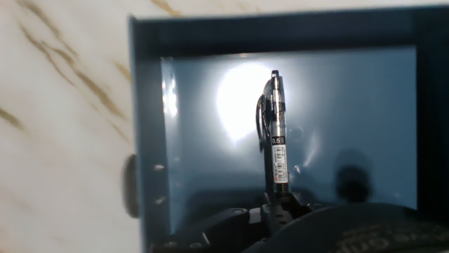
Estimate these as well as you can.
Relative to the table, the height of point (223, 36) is 3.3 cm.
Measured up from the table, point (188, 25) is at 5.2 cm.
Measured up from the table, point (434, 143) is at 2.4 cm.
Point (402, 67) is 0.0 cm above the table.
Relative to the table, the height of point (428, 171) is 1.7 cm.
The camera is 24.5 cm above the table.
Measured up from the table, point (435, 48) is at 3.0 cm.
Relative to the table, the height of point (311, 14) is 5.8 cm.
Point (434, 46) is 2.8 cm above the table.
